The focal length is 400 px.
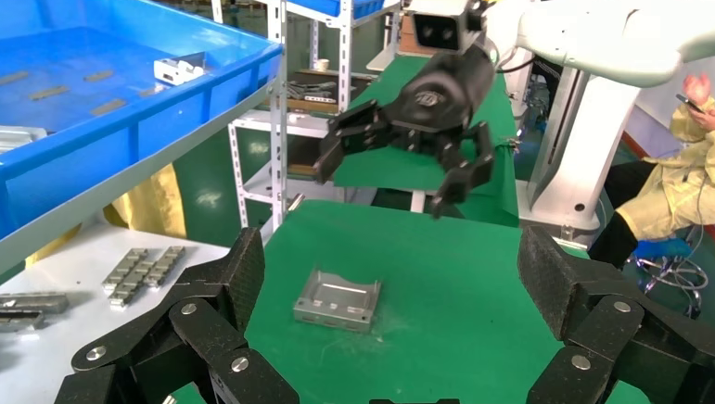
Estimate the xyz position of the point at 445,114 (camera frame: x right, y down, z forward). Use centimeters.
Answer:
(7.4, -7.4, 34.1)

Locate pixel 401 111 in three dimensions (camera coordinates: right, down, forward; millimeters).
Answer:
(38, -78, 353)

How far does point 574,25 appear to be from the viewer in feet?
1.485

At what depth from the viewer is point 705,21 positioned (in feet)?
1.392

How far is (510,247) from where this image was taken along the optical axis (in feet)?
2.274

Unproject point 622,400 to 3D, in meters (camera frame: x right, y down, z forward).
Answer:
(0.292, 0.219, 0.430)

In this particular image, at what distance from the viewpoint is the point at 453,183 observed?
0.315m

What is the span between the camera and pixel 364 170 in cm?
100.9

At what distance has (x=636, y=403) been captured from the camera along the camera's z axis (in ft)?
1.402

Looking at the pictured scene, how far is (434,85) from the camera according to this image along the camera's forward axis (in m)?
0.343

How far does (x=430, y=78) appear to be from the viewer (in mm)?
344

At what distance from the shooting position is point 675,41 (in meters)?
0.434

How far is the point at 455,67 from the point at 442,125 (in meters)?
0.054
